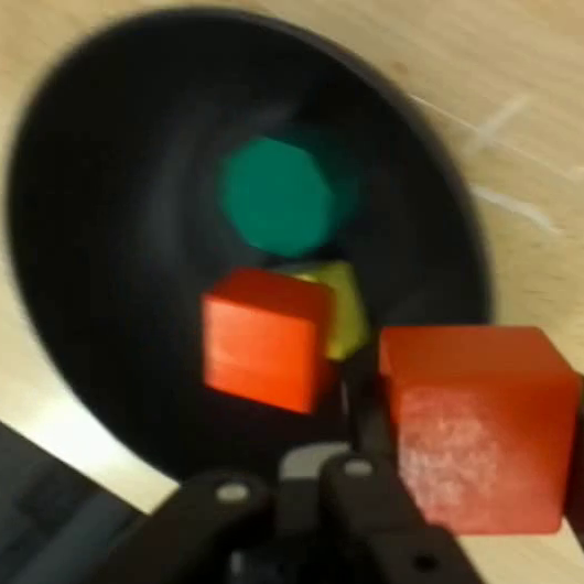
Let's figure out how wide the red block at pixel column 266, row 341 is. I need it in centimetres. Roughly 4.2 centimetres.
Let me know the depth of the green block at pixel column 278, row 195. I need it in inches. The green block at pixel column 278, row 195 sits about 10.5 inches away.
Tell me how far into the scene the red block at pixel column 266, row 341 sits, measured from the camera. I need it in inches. The camera is 10.3 inches from the red block at pixel column 266, row 341.
